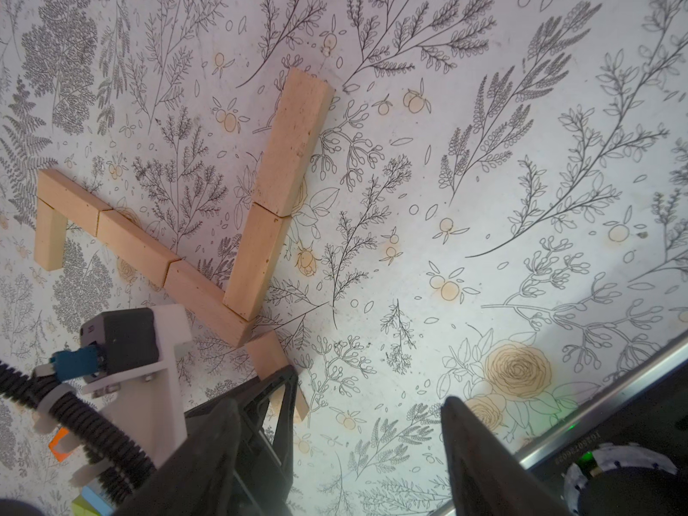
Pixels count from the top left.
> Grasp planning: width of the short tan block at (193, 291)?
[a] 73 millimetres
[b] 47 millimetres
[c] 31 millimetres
[c]
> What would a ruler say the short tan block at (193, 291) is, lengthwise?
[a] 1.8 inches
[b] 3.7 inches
[b]
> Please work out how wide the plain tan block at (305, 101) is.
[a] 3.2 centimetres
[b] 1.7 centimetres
[a]
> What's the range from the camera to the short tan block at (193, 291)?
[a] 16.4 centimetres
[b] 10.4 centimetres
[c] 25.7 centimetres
[c]
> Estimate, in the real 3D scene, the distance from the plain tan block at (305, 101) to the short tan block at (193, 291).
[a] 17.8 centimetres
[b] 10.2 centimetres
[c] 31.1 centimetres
[a]
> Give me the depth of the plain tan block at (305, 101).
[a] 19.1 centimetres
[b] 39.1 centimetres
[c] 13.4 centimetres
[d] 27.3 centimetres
[a]
